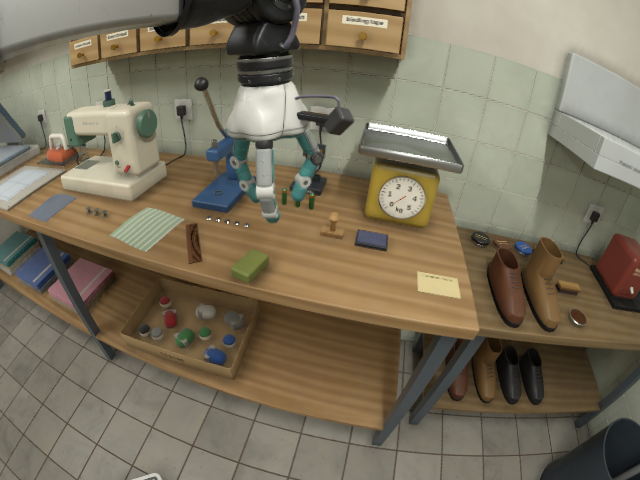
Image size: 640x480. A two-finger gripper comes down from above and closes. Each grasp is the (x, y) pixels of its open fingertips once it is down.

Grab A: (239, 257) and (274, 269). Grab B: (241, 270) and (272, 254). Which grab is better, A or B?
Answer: A

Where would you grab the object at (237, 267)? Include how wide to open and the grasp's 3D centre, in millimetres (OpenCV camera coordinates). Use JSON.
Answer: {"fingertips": [[230, 265], [263, 280]], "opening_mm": 88, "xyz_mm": [-154, 69, 646]}

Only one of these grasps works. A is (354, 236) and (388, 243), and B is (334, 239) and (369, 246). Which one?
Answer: A

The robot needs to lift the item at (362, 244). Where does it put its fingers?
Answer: [[353, 237], [388, 245]]

